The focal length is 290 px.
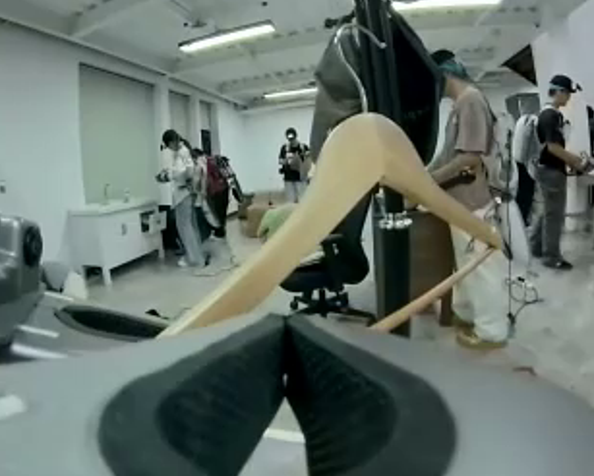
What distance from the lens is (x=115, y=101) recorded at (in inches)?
128.04

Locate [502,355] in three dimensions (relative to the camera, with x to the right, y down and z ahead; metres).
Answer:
(1.127, 0.697, 1.460)

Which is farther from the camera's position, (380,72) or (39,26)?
(39,26)

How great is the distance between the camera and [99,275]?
3010mm

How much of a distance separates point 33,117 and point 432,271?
3.77 m

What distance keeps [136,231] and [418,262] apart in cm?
307.1

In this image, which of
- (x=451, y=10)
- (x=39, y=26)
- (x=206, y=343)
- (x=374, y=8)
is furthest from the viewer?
(x=451, y=10)

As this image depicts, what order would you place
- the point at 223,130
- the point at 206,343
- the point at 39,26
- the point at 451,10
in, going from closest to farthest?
the point at 206,343
the point at 39,26
the point at 451,10
the point at 223,130

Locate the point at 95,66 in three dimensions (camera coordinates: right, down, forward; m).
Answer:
(-2.571, -2.045, 2.796)

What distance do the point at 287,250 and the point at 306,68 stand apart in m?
4.72

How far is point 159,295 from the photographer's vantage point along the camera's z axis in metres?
2.64

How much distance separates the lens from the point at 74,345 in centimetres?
8.9

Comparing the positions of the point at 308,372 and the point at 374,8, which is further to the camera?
the point at 374,8

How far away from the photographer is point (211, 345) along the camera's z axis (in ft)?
0.28

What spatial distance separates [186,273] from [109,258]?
0.86 meters

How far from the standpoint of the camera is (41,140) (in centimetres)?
229.8

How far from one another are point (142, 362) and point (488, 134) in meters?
1.61

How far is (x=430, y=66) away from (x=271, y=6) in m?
3.29

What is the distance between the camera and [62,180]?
2.62 meters

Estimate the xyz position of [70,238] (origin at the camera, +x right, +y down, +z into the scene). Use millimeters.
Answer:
(-2485, 117, 2777)

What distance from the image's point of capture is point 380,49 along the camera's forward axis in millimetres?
398

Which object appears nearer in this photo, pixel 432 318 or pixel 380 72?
pixel 380 72

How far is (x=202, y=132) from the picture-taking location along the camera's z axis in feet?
14.62
